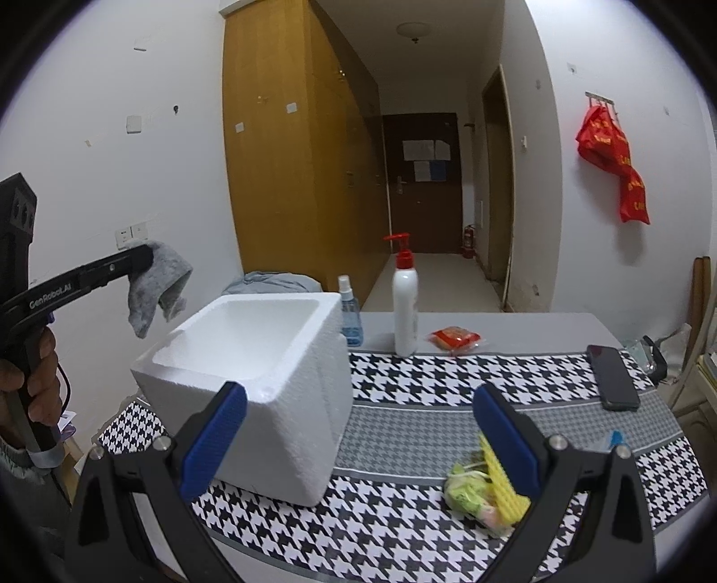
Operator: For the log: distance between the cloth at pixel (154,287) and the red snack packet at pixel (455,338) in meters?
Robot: The real-world distance between the cloth at pixel (154,287) and the red snack packet at pixel (455,338) is approximately 0.43 m.
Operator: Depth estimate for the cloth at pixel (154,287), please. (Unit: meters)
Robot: The z-distance from the camera to the cloth at pixel (154,287) is 0.16 m.
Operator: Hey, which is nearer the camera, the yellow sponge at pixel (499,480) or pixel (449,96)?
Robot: The yellow sponge at pixel (499,480) and pixel (449,96) differ in depth, and the closer of them is the yellow sponge at pixel (499,480).
